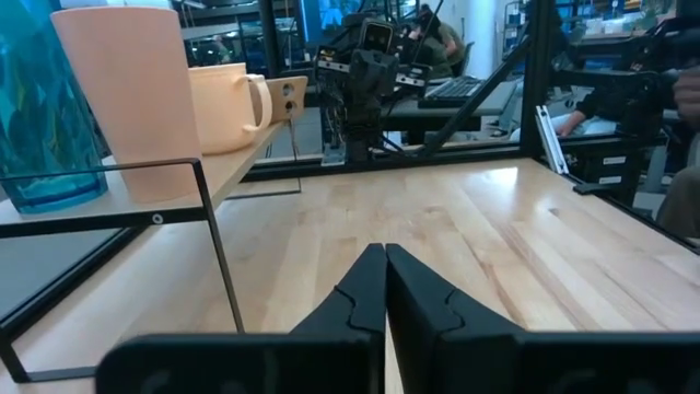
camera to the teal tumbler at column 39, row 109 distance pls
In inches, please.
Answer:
10.1 inches
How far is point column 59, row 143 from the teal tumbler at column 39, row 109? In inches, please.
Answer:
1.0 inches
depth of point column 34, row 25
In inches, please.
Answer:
9.7 inches
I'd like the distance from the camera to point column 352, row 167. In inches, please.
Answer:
29.9 inches
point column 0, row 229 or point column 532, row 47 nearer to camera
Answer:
point column 0, row 229
